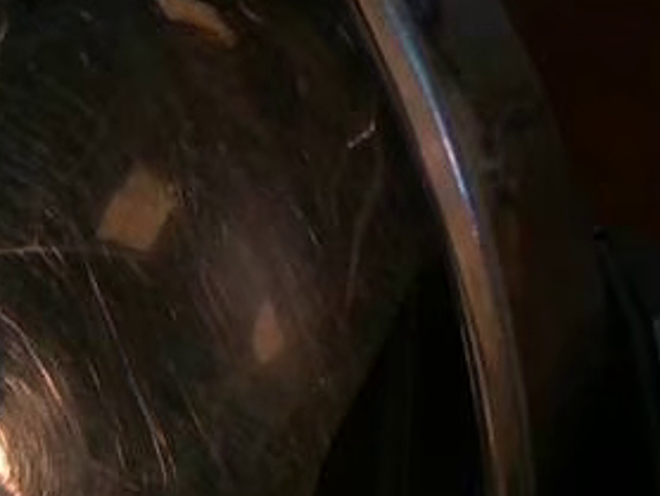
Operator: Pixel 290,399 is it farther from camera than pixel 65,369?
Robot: no
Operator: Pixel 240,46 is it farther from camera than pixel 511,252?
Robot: yes
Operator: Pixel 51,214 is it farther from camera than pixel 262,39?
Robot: yes
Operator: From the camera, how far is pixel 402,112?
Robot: That's 6.6 cm.
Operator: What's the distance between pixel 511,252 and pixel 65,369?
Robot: I'd say 10.5 cm.
